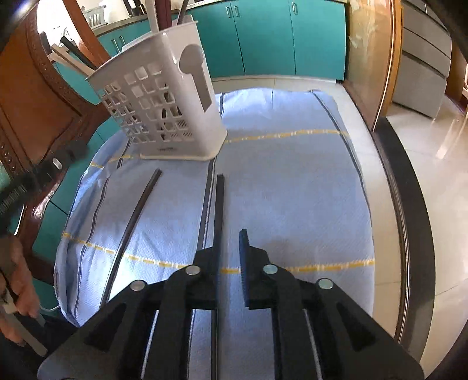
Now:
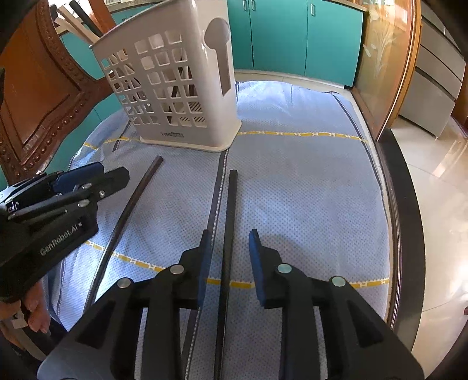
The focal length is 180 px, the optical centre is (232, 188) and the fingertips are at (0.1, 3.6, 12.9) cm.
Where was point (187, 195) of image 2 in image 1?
[182, 201]
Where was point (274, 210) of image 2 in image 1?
[258, 206]
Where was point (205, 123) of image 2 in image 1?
[192, 137]
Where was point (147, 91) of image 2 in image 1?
[140, 114]
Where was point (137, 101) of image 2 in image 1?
[133, 123]
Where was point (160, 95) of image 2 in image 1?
[152, 117]
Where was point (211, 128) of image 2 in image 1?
[197, 140]
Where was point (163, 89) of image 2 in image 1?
[154, 112]
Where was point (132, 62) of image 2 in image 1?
[124, 91]
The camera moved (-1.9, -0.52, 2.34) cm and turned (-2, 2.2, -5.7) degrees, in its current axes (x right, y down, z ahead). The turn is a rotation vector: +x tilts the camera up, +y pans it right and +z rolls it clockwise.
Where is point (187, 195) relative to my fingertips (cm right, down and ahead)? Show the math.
Same point in image 1: (182, 201)
Lens distortion: small
Without the rotation = (182, 201) rotated by (2, -2.2, 5.7) degrees = (174, 189)
Shift in x = 174 - 187 = -13 px
Pixels from centre = 174 - 232 = -58 px
Depth = (focal length * move right - pixels from centre * move ahead) / shift = (180 * (-1.9) - (-58) * 2.34) / (-13) = (-342 - (-135.72)) / (-13) = -206.28 / (-13) = 15.9 cm
Right of the camera ~ -4.1 cm
Down from the camera ~ 0.6 cm
From the fingertips = (right, down, depth) - fingertips = (-4.1, 0.6, 15.9) - (0.1, 3.6, 12.9) = (-4.2, -3.0, 3.0) cm
Between the fingers? no
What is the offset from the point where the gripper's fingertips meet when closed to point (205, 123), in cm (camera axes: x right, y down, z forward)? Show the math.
Same point in image 1: (192, 137)
Lens distortion: small
Without the rotation = (192, 137) rotated by (2, -2.2, 5.7) degrees = (190, 126)
Shift in x = 190 - 205 = -15 px
Pixels from centre = 190 - 232 = -42 px
Depth = (focal length * move right - pixels from centre * move ahead) / shift = (180 * (-1.9) - (-42) * 2.34) / (-15) = (-342 - (-98.28)) / (-15) = -243.72 / (-15) = 16.2 cm
Right of the camera ~ -2.6 cm
Down from the camera ~ -6.2 cm
From the fingertips = (right, down, depth) - fingertips = (-2.6, -6.2, 16.2) - (0.1, 3.6, 12.9) = (-2.7, -9.8, 3.3) cm
Between the fingers? no
